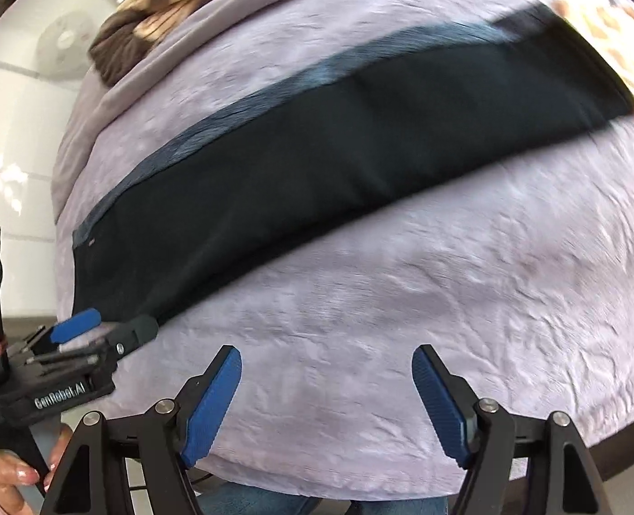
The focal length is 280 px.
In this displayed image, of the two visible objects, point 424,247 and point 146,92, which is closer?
point 424,247

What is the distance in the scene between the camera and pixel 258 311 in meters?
0.257

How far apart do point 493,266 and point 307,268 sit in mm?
154

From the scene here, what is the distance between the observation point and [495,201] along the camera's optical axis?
0.598ft

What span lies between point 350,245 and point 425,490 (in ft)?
0.761

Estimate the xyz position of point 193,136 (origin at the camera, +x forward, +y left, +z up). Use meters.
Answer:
(0.261, 0.133, 0.132)

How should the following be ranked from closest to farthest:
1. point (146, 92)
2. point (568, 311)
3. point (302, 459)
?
point (568, 311) < point (302, 459) < point (146, 92)

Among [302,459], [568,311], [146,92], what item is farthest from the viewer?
[146,92]

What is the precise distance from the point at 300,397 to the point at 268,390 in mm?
34

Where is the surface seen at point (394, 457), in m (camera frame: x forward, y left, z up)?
(0.181, -0.063, -0.165)

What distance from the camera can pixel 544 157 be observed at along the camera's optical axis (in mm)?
166

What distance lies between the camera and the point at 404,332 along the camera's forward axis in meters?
0.206

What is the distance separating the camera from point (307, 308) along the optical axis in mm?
241

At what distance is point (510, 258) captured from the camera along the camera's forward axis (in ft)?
0.570

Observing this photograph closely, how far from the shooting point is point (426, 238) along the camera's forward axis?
0.204m

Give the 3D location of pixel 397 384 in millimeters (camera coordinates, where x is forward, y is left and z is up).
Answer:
(199, -63, -100)

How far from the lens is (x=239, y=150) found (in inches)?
9.29

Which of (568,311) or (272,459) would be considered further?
(272,459)

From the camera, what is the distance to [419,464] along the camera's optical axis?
175 mm

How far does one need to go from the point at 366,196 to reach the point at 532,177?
0.142 metres

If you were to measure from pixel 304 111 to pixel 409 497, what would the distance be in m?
0.360

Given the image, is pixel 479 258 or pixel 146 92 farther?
pixel 146 92

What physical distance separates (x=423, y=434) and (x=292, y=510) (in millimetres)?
344
